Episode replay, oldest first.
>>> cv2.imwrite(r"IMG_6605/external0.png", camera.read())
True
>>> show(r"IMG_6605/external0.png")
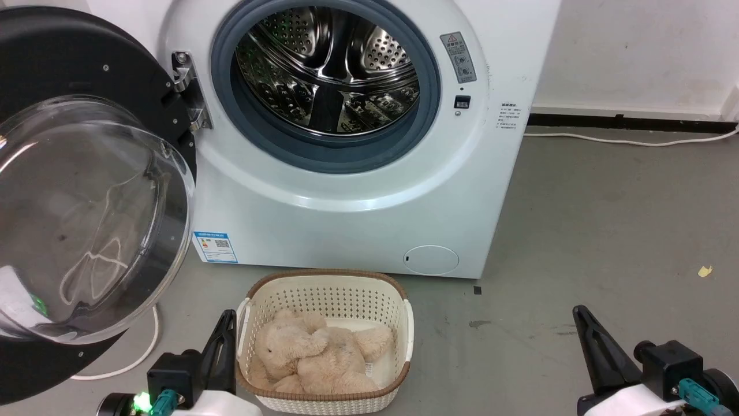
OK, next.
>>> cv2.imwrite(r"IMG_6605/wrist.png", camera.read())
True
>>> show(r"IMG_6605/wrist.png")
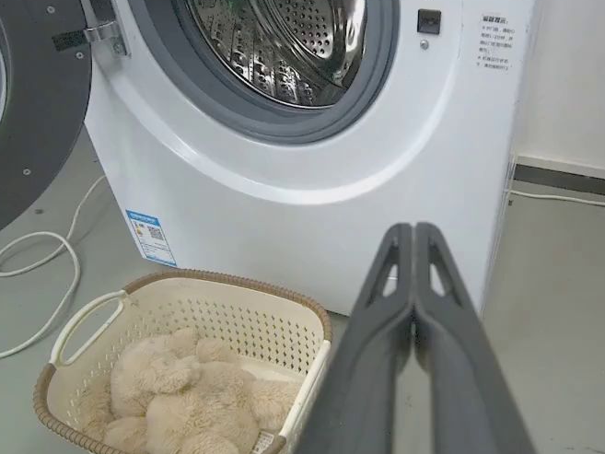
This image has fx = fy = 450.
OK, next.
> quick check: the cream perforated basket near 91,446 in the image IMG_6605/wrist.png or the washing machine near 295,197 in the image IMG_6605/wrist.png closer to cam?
cream perforated basket
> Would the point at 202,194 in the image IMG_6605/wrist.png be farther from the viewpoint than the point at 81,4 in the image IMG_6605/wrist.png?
yes
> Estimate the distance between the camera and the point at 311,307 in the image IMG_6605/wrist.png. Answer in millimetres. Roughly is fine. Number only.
590
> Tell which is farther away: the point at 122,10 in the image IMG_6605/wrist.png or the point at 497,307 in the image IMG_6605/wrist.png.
point at 497,307 in the image IMG_6605/wrist.png
